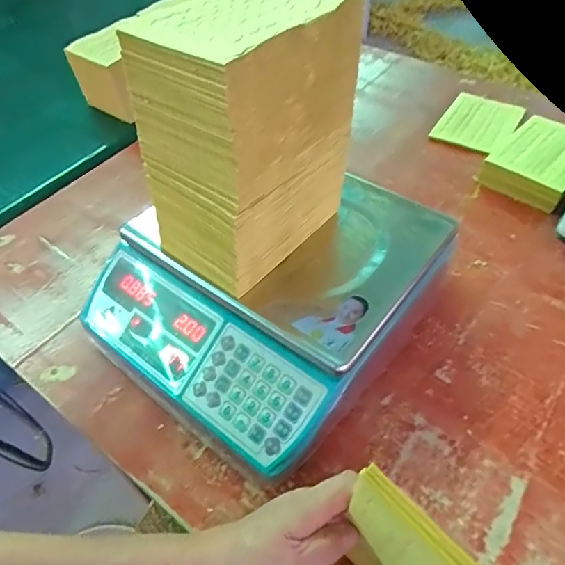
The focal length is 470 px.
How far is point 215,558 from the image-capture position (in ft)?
0.995

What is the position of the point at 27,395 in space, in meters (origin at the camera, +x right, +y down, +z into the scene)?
(-0.666, 0.295, 1.220)

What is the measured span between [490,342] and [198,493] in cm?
34.3

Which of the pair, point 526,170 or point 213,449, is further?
point 526,170

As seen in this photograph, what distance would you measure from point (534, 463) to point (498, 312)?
17.4cm

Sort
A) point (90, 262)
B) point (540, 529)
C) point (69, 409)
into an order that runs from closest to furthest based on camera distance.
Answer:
point (540, 529) → point (69, 409) → point (90, 262)

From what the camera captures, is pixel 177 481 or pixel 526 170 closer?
pixel 177 481

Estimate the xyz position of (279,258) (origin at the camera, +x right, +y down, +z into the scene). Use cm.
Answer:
(-0.3, -2.4, 46.4)

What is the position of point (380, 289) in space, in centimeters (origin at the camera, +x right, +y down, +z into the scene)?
(9.3, 0.6, 44.3)

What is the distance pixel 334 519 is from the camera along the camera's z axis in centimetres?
34.0

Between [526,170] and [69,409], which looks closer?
[69,409]

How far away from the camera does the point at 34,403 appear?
124.2 centimetres

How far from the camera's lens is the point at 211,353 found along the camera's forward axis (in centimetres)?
45.1

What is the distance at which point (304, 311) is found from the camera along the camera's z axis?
431 mm

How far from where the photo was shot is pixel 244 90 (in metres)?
0.319

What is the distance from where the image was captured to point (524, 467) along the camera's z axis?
427 millimetres

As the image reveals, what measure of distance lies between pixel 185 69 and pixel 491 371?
0.412 m

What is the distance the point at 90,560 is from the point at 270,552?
0.116 m

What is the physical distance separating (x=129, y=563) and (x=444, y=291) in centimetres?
42.2

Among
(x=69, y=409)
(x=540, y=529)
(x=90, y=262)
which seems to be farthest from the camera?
(x=90, y=262)

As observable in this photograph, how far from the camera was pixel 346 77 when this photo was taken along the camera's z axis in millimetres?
406

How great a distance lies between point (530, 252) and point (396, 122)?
345 mm

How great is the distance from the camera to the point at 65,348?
541 mm
